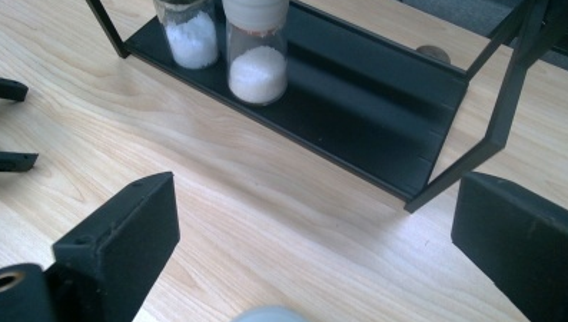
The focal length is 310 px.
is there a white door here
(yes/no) no
How far from point (180, 80) is point (324, 146) (cm)? Reply in plain English. roughly 21.0 centimetres
Of point (72, 7) and point (186, 295), which has the smaller depth? Reply in plain English. That would be point (186, 295).
